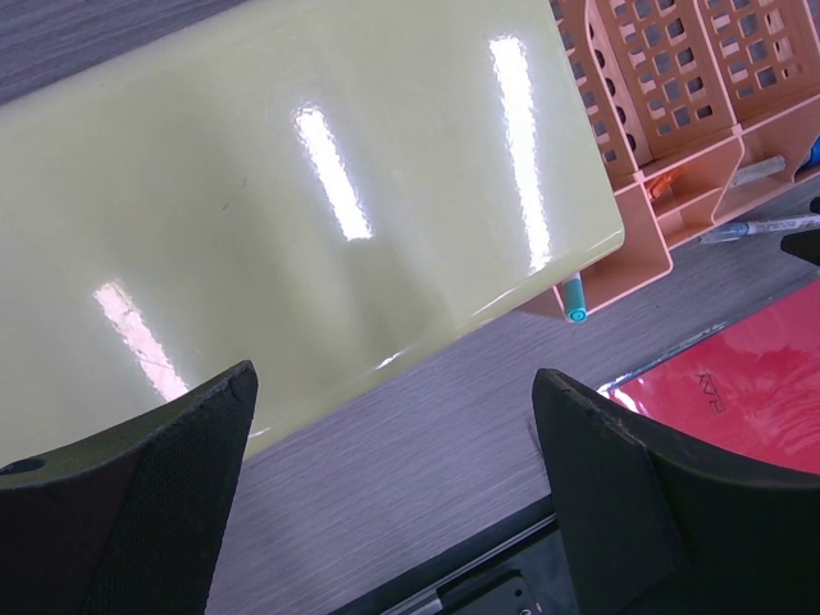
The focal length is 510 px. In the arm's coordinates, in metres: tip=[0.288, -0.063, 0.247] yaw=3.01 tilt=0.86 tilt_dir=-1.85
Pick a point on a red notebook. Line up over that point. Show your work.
Red notebook: at (741, 391)
Spot straight below the gripper: (380, 352)
Error right in the picture ≈ 0.336 m
Error up in the picture ≈ -0.062 m
Picture right, in the arm's axes = (cos(yaw), sin(yaw)) = (cos(3.01), sin(3.01)) = (-0.991, 0.131)
Picture up, in the arm's axes = (-sin(yaw), cos(yaw)) = (-0.131, -0.991)
Move = error right * picture right + error up * picture up = 0.336 * (-0.991, 0.131) + (-0.062) * (-0.131, -0.991) = (-0.325, 0.105) m
Goal = tip + move = (0.288, -0.063) + (-0.325, 0.105) = (-0.037, 0.042) m
Length of the move = sqrt((-0.325)^2 + 0.105^2) = 0.342 m
Lined up to begin with (within 0.02 m)? 0.342 >= 0.02, so no
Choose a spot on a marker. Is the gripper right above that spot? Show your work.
Marker: at (579, 300)
Spot straight below the gripper: (380, 352)
Error right in the picture ≈ 0.138 m
Error up in the picture ≈ 0.018 m
Picture right, in the arm's axes = (cos(yaw), sin(yaw)) = (cos(3.01), sin(3.01)) = (-0.991, 0.131)
Picture up, in the arm's axes = (-sin(yaw), cos(yaw)) = (-0.131, -0.991)
Move = error right * picture right + error up * picture up = 0.138 * (-0.991, 0.131) + 0.018 * (-0.131, -0.991) = (-0.139, 0.000) m
Goal = tip + move = (0.288, -0.063) + (-0.139, 0.000) = (0.149, -0.063) m
Length of the move = sqrt((-0.139)^2 + 0.000^2) = 0.139 m
Lined up (within 0.02 m)? 0.139 >= 0.02, so no
